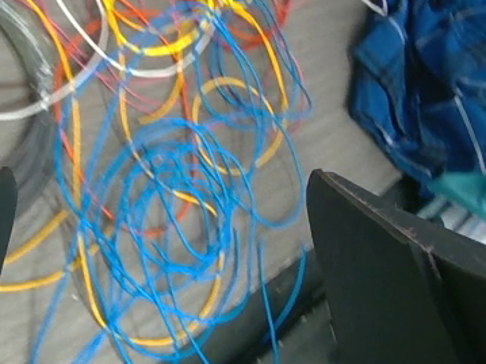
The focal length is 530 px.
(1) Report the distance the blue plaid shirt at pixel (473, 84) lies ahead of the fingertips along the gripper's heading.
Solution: 23.5 centimetres.
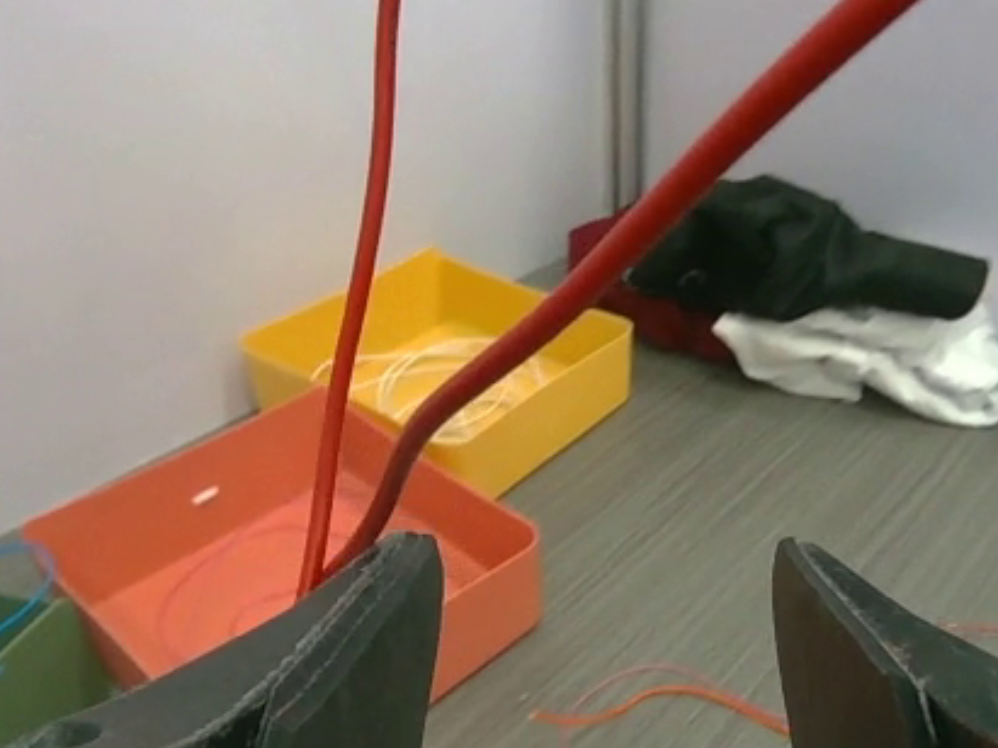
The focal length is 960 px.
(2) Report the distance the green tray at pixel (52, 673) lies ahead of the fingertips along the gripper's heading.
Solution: 11.7 centimetres.
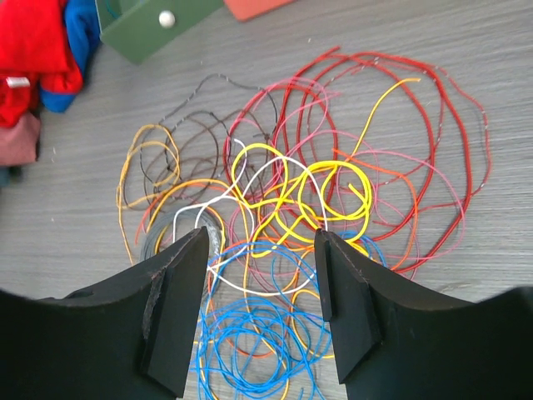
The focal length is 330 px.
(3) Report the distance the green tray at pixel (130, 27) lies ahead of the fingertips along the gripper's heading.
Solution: 38.3 centimetres.
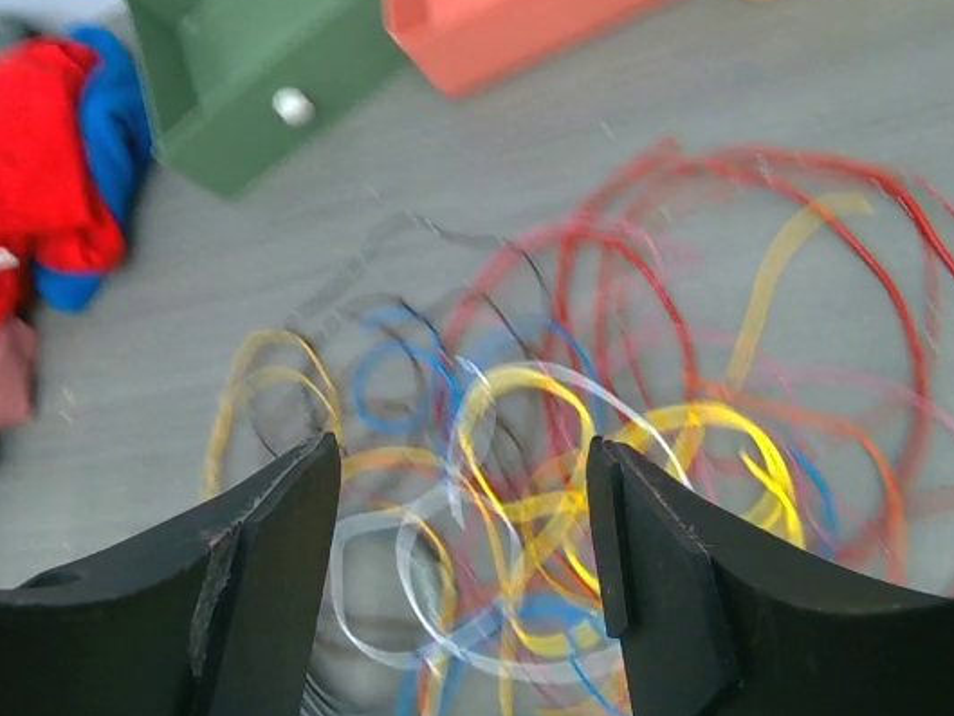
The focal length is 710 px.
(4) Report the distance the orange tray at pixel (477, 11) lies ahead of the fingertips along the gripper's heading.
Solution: 31.2 centimetres.
